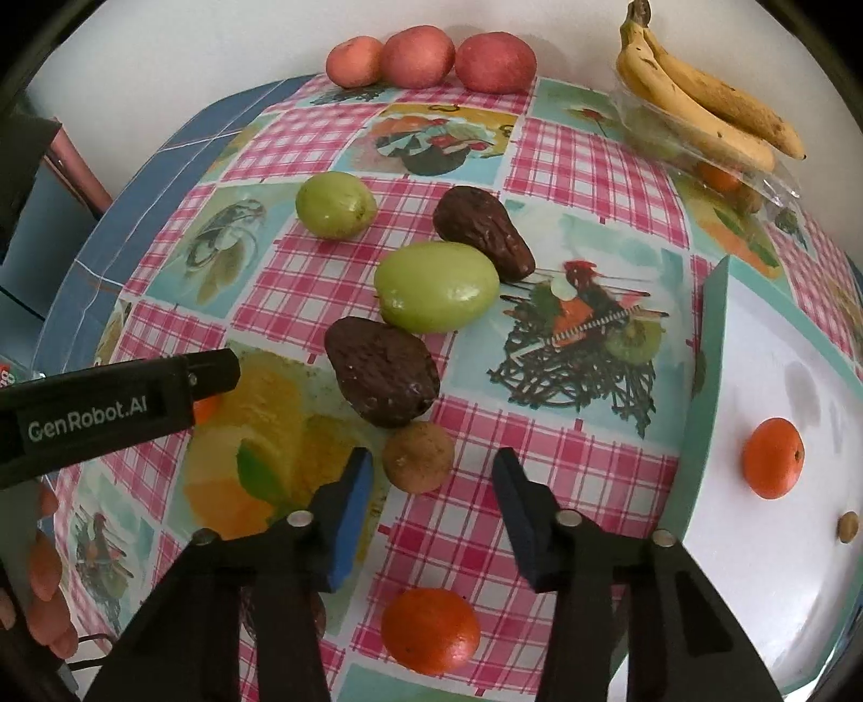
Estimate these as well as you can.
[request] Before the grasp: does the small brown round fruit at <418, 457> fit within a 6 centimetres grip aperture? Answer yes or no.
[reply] yes
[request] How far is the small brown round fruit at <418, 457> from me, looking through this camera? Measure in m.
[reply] 0.110
